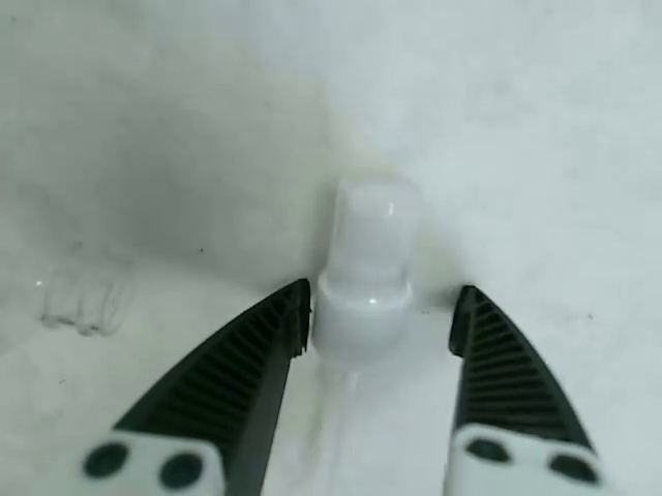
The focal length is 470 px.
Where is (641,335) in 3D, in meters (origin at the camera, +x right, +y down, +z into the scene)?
(0.092, 0.027, 0.143)

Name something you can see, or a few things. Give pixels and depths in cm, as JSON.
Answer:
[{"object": "worktop", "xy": [538, 104], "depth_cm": 11.4}]

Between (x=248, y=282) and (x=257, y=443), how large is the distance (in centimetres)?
5.7

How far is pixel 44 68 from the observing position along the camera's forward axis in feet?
0.384

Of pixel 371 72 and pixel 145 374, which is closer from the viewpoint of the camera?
pixel 371 72

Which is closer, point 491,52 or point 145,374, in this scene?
point 491,52

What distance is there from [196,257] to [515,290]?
9.6 cm

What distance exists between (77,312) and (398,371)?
10.6 cm

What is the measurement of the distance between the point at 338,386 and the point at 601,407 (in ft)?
0.290

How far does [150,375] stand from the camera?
16.2 cm

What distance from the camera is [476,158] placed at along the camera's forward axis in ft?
0.398

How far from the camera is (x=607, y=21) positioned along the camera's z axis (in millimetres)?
106

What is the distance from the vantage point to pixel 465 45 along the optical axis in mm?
109

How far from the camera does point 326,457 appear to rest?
6.92 inches

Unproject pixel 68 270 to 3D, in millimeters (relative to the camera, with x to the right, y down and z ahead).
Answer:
(-83, 7, 144)

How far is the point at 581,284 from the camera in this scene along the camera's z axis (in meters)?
0.136

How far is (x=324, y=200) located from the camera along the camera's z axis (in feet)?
0.425
